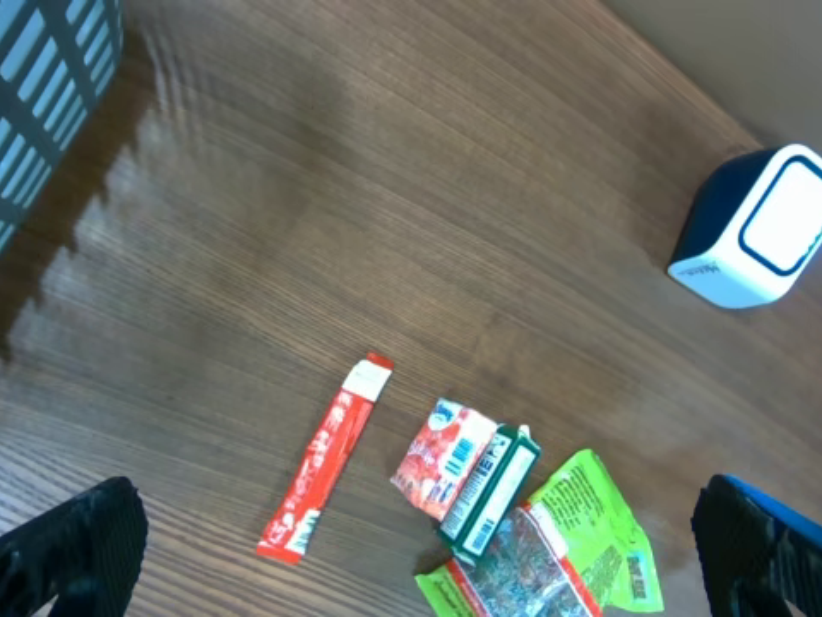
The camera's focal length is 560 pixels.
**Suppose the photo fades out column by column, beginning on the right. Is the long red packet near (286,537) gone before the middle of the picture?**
no

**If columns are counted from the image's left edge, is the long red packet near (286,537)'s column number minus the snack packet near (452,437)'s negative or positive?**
negative

